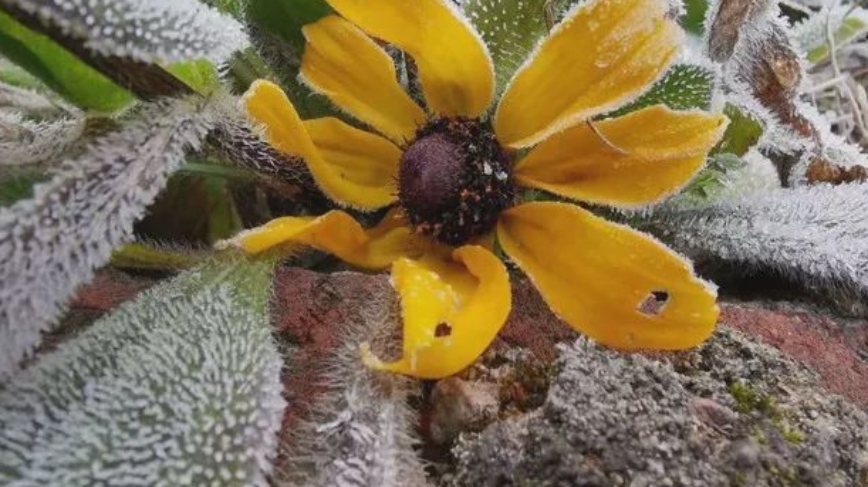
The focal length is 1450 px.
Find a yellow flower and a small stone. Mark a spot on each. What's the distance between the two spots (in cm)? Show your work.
Yellow flower: pixel (492, 159), depth ~ 21.7 cm
Small stone: pixel (460, 408), depth ~ 19.8 cm
Gap in the image plane ~ 3.5 cm
Depth gap = 21.7 - 19.8 = 1.9 cm
Total distance = sqrt(gap in the image plane**2 + depth gap**2) = sqrt(3.5**2 + 1.9**2) = 4.0 cm
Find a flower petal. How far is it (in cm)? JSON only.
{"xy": [610, 278], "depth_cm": 19.9}
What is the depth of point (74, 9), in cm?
17.3
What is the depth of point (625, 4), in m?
0.203
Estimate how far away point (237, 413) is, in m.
0.182
